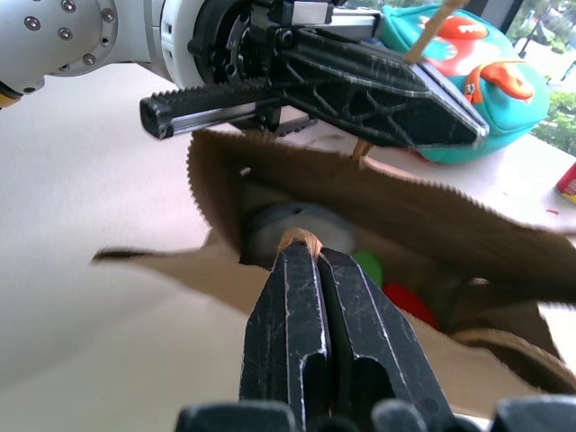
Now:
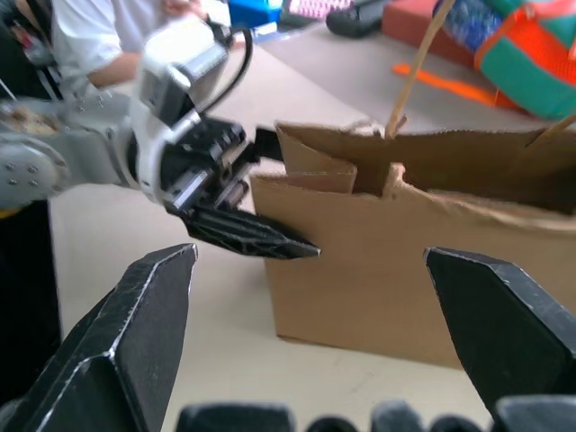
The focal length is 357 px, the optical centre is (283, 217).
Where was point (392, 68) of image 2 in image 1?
hidden
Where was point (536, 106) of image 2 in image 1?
[430, 152]
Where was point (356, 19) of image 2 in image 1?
hidden
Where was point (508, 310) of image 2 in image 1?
on the gripper
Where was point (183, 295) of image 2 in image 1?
on the gripper
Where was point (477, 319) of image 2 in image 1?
on the gripper
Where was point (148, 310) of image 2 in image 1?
on the gripper
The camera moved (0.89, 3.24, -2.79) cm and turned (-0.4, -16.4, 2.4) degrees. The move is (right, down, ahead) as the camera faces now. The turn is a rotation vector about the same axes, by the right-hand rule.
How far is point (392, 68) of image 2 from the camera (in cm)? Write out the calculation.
In image 1: hidden, so can't triangulate
Estimated depth ≈ 54.4 cm
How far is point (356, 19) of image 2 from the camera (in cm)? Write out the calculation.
In image 1: hidden, so can't triangulate
Estimated depth ≈ 62.1 cm
